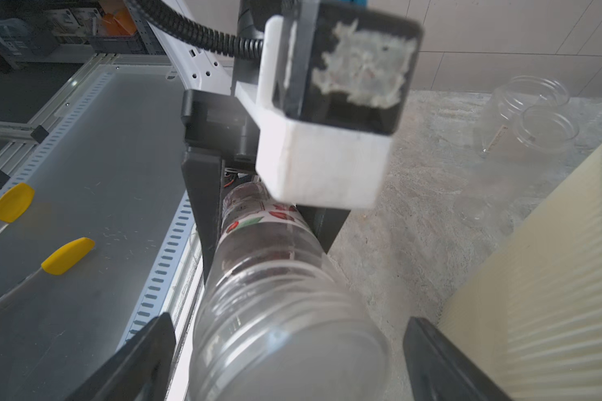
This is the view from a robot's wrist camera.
**Question:** How close are the fingertips to the cream ribbed bin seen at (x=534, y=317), distance-wise, in mm? Return JSON.
**Answer:** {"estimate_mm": 169}

